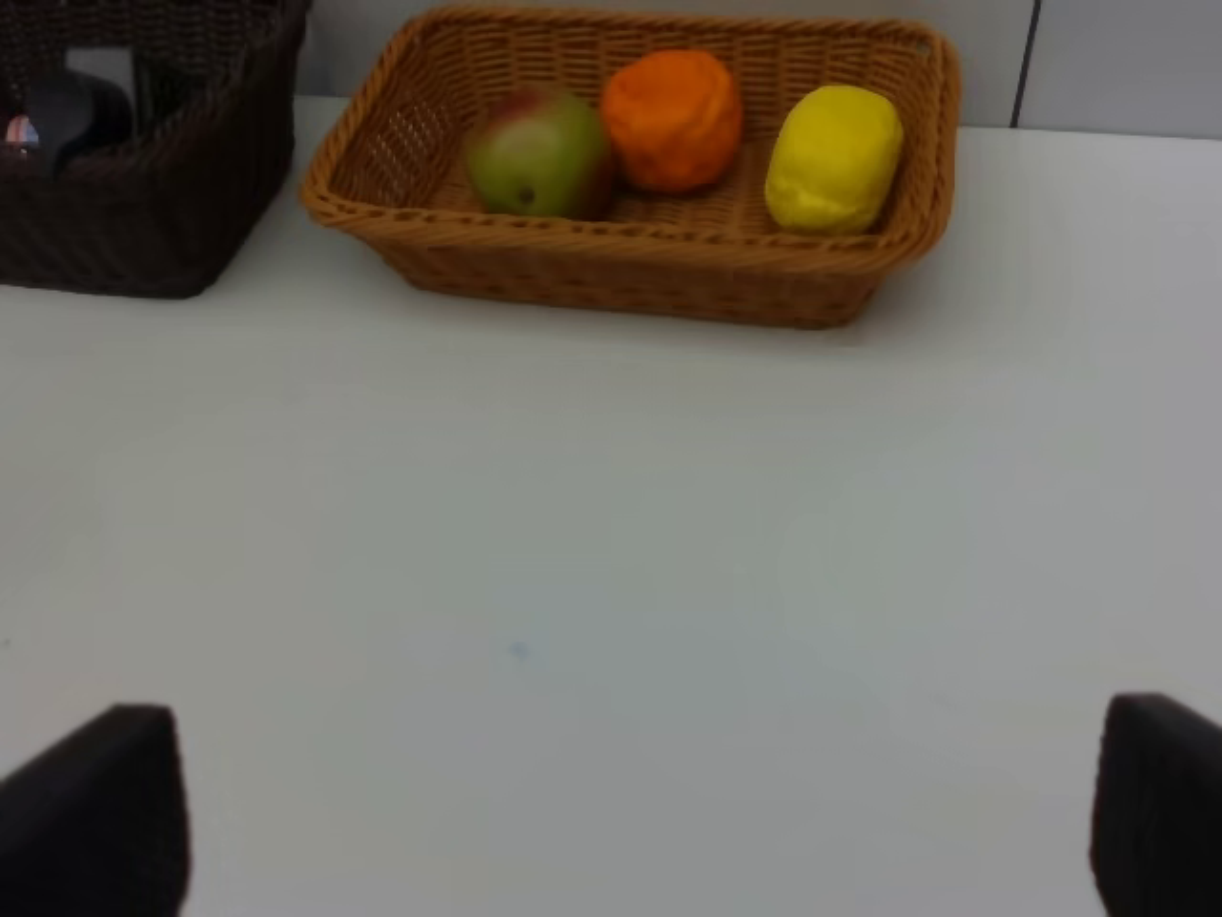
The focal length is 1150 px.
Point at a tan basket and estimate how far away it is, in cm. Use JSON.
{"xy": [697, 256], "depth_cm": 48.8}
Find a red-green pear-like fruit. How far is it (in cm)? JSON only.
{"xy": [541, 161], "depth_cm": 54.7}
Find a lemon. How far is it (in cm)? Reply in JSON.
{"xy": [833, 163], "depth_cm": 52.6}
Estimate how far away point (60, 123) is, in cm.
51.2
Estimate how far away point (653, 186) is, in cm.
59.1
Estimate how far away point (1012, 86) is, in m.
0.629
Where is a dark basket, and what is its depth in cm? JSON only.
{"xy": [146, 214], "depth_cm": 53.8}
